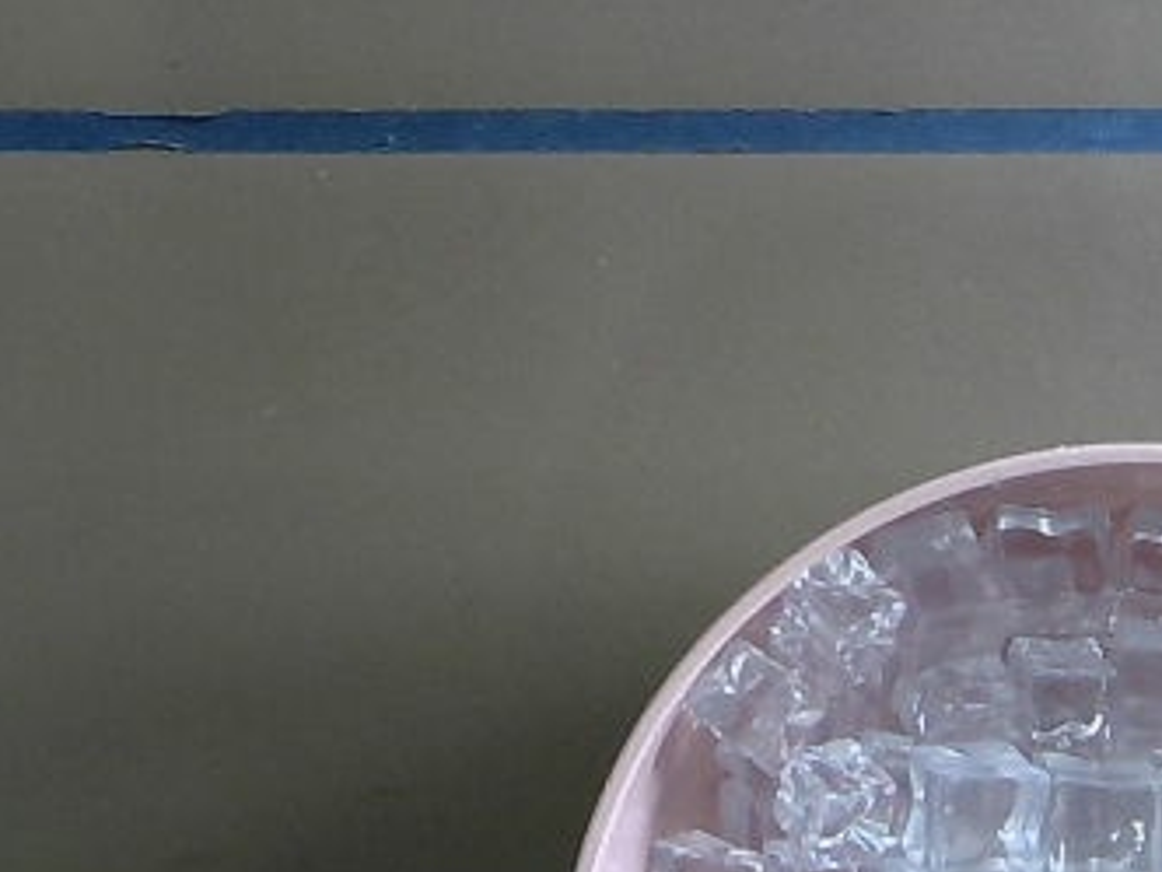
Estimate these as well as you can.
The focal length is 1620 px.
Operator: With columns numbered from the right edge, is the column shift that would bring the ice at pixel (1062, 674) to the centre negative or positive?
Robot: Positive.
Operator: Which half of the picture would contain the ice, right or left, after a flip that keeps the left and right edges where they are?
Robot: Right.
